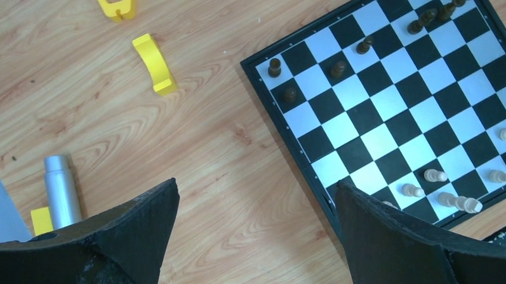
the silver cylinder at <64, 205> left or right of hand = left
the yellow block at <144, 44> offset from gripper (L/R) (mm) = left 148
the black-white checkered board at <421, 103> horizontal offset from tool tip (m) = right 0.207
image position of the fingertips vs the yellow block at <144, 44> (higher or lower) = lower
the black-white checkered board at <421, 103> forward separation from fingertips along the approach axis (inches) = 7.4
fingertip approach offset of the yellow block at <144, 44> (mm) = 254
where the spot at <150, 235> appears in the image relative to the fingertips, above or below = below
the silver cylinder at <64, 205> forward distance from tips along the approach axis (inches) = 3.4
